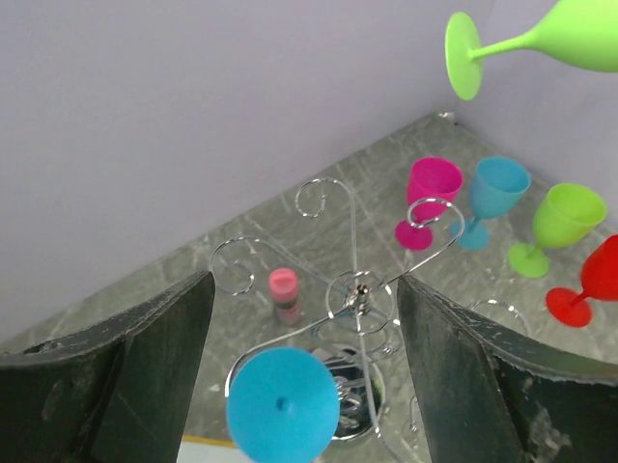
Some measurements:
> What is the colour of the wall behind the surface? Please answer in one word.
Grey
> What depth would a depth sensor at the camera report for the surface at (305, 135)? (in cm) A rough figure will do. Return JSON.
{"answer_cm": 73}
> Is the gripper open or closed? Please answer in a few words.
The gripper is open.
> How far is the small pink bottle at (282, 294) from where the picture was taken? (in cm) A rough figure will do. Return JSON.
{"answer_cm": 54}
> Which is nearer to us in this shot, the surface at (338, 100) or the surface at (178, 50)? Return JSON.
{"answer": "surface at (178, 50)"}
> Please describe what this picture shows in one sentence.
A gripper's two dark fingers are positioned over a curled metal wire rack on a grey surface, with several brightly coloured goblets and a small container with a pinkish-red cap nearby.
